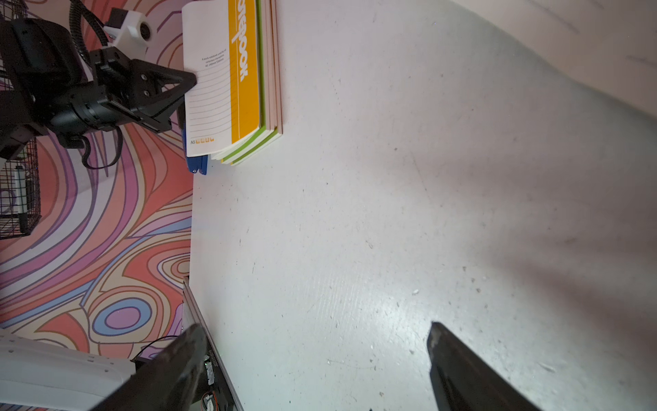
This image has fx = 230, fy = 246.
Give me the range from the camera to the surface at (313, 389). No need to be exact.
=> 23 centimetres
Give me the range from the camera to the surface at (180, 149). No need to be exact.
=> 62 centimetres
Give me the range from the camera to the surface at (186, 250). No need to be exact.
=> 68 centimetres
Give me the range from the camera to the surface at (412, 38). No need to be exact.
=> 15 centimetres
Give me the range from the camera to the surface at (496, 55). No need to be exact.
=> 12 centimetres
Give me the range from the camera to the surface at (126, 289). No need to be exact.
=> 60 centimetres
